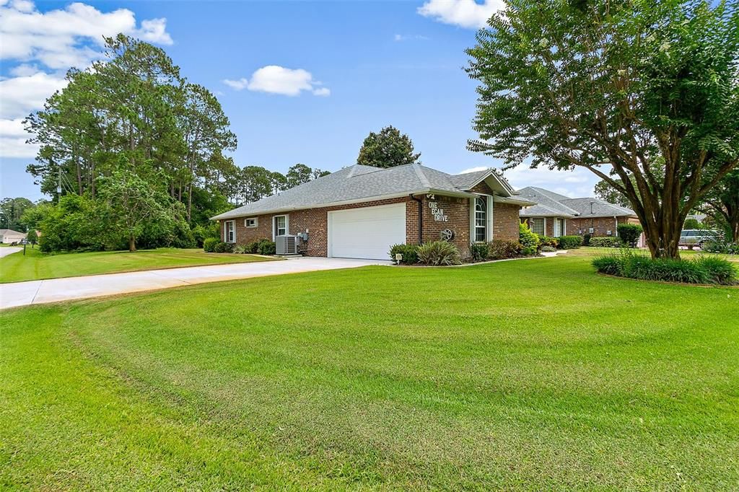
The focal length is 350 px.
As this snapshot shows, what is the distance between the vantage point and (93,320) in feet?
16.5

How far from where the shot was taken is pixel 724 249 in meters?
17.8

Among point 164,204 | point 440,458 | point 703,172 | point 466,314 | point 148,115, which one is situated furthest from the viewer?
point 148,115

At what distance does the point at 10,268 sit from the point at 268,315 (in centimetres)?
1600

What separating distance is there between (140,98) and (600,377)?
3784 cm

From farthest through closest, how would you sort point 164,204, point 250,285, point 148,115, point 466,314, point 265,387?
point 148,115 > point 164,204 > point 250,285 > point 466,314 > point 265,387

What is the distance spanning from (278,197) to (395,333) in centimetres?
1945

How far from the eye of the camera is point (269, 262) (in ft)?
46.4

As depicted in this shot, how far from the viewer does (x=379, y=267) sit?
1124 cm

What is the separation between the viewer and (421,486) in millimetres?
1820

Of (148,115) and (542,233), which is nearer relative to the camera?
(542,233)

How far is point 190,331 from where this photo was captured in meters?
4.41

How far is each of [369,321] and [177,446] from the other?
2.88 meters

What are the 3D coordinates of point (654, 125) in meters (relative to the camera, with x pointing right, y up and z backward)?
(6.56, 2.76, -8.00)

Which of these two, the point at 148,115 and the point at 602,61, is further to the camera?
the point at 148,115

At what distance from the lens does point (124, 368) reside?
336 centimetres

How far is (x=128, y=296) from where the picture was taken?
676cm

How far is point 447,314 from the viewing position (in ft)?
16.6

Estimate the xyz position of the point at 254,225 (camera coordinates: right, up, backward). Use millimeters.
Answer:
(-7088, 1267, -21422)

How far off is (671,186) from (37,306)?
14.1 meters

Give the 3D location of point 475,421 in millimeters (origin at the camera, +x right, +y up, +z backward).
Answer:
(727, -1208, -2391)

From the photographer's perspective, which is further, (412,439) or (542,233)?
(542,233)

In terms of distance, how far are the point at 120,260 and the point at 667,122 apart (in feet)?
64.7
